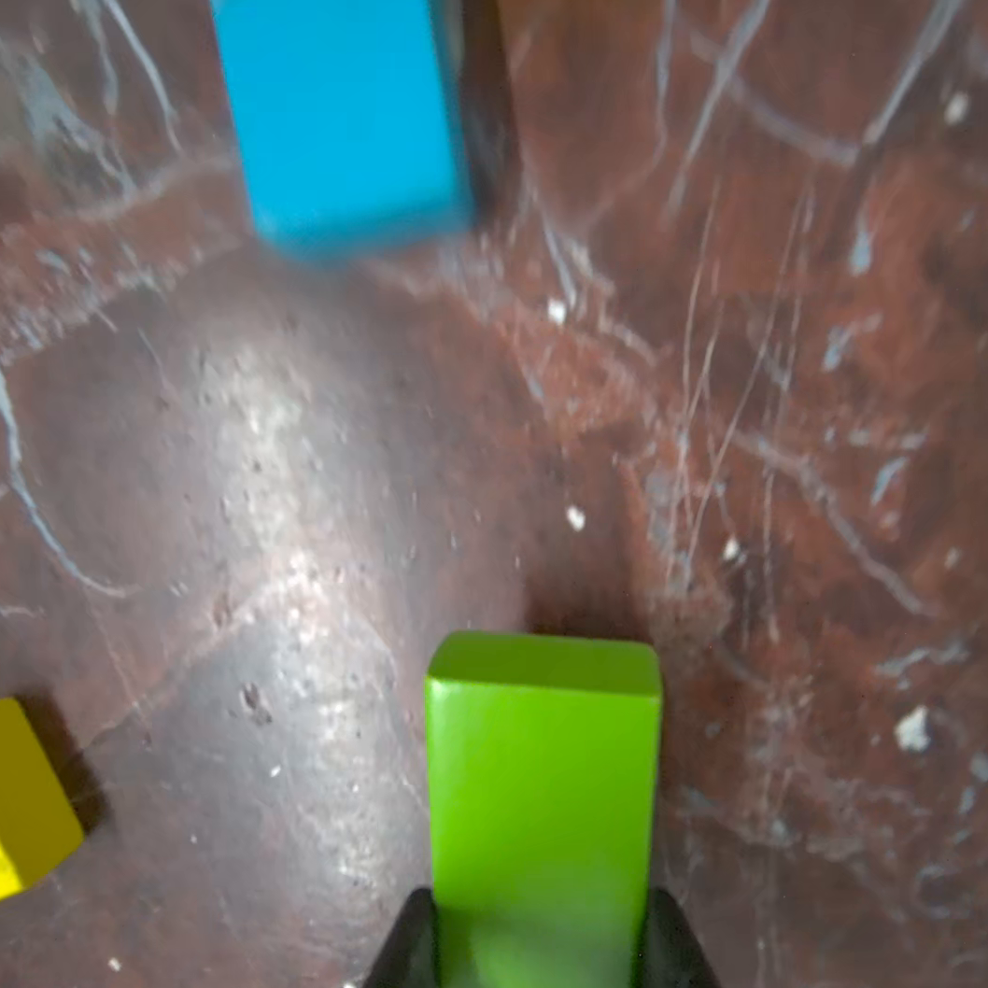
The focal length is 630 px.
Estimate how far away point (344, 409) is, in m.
0.106
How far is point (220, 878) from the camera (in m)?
0.122
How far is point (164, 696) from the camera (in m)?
0.117
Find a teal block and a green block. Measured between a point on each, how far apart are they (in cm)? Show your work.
Teal block: pixel (348, 108), depth: about 8.4 cm
Green block: pixel (543, 768), depth: about 7.8 cm
Offset across the image: about 8.4 cm
Depth offset = 8.4 - 7.8 = 0.6 cm
Distance = sqrt(offset across the image^2 + depth offset^2) = sqrt(8.4^2 + 0.6^2) = 8.4 cm
